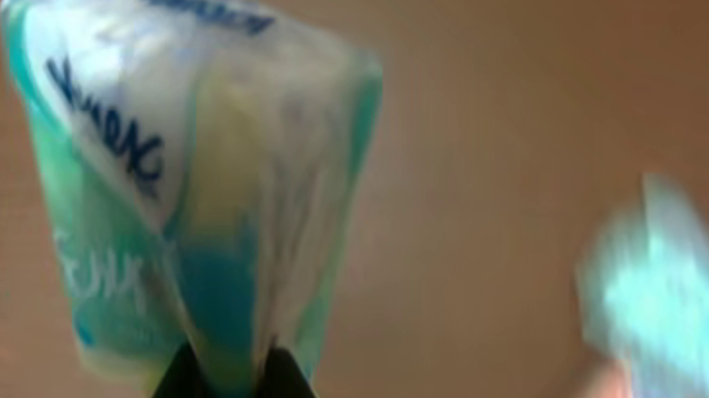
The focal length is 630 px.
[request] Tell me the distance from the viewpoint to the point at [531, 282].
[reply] Around 15.3in.
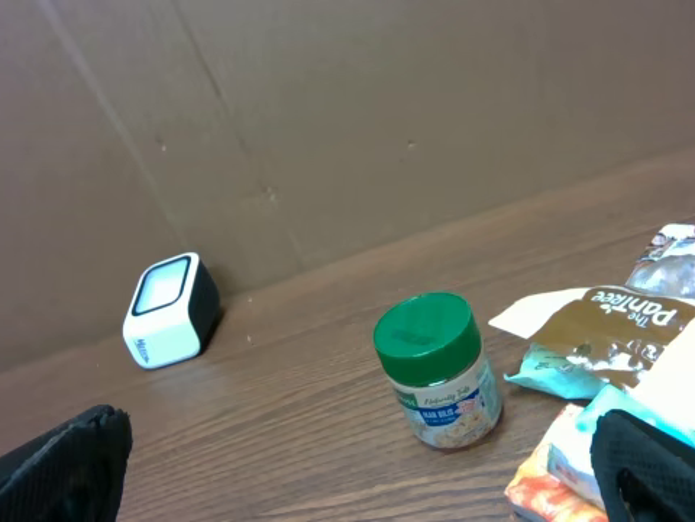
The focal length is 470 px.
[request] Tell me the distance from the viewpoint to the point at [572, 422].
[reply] Around 9.1in.
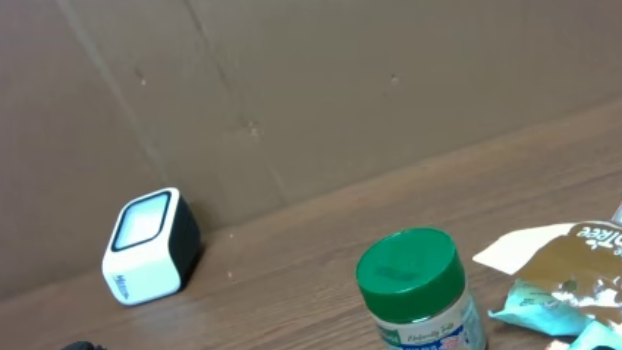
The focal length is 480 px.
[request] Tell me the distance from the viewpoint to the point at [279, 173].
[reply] Around 25.6in.
